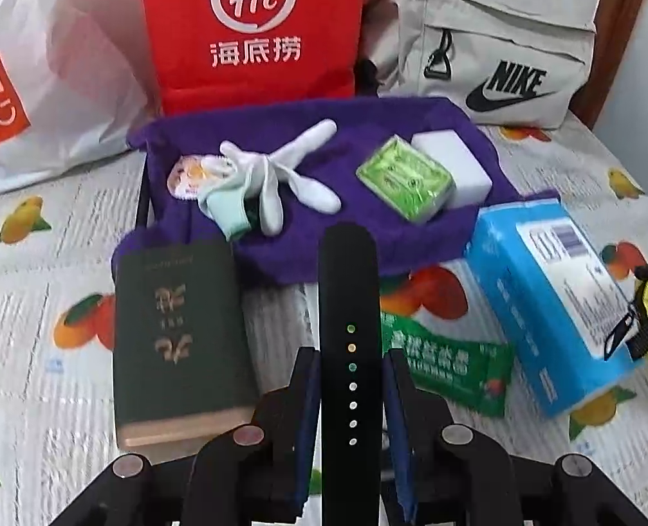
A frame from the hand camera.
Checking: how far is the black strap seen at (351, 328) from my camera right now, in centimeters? 12.2 cm
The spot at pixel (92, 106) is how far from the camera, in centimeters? 32.5 cm
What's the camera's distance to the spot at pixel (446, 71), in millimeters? 408 mm
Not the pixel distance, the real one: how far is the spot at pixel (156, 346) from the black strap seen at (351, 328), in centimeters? 12.2 cm
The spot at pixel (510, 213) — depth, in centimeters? 27.3 cm
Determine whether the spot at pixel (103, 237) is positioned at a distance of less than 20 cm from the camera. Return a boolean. false
